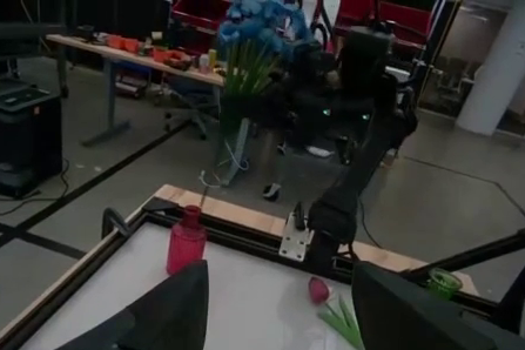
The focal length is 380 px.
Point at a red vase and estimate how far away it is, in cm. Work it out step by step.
Location: (186, 240)
Opposite edges: (171, 238), (204, 243)
Apparent span = √((204 − 171)² + (243 − 238)²) = 33 px
Physical span ≈ 5.5 cm
Distance = focal length × physical span / apparent span = 380 × 5.5 / 33 = 63.3 cm
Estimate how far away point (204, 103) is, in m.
3.796
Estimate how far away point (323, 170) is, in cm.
375.2
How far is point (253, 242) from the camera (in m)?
0.784
